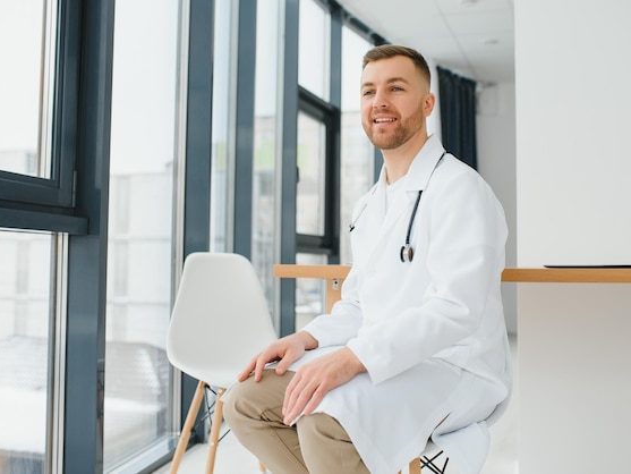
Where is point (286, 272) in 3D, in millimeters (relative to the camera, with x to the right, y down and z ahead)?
(-93, 113, 2029)

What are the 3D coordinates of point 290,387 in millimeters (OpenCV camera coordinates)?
(-43, 260, 1110)

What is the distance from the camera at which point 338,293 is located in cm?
210

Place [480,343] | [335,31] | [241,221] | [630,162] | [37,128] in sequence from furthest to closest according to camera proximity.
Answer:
[335,31] > [241,221] > [630,162] > [37,128] > [480,343]

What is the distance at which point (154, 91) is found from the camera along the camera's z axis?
248 centimetres

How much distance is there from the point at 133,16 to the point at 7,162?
88 centimetres

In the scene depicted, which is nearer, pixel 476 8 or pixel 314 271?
pixel 314 271

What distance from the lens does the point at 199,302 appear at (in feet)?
6.86

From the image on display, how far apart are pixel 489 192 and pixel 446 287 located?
9.6 inches

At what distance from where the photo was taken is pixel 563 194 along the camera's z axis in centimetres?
224

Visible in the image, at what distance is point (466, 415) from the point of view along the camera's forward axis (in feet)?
3.92

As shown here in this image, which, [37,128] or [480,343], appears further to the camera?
[37,128]

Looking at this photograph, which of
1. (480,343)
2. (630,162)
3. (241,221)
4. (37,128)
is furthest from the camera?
(241,221)

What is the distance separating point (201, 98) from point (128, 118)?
1.44 feet

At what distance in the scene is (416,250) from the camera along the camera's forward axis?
128 cm

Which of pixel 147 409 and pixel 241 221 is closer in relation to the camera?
pixel 147 409

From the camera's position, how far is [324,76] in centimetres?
452

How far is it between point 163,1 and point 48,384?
1.54m

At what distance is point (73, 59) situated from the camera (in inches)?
73.0

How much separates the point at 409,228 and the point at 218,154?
1879 millimetres

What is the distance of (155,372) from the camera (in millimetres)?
2509

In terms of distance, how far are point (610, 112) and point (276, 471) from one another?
5.59 ft

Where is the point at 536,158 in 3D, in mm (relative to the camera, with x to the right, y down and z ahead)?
(784, -280, 2272)
